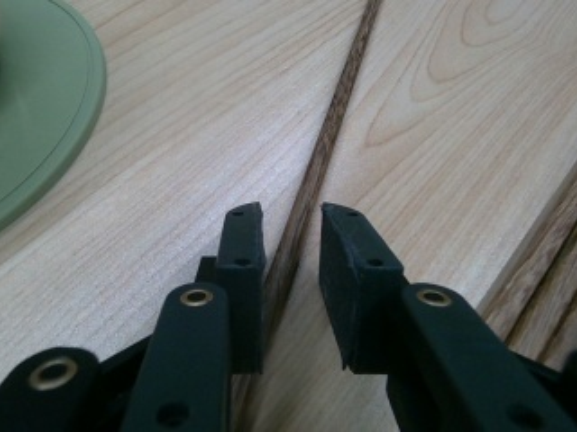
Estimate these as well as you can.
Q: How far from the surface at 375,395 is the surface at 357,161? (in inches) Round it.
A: 3 inches
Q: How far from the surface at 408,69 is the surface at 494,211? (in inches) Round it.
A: 3 inches
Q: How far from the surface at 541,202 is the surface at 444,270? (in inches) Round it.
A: 2 inches
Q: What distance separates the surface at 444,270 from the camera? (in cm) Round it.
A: 12 centimeters
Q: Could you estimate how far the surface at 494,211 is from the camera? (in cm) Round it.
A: 13 centimeters
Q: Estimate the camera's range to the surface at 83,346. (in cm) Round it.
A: 10 centimeters
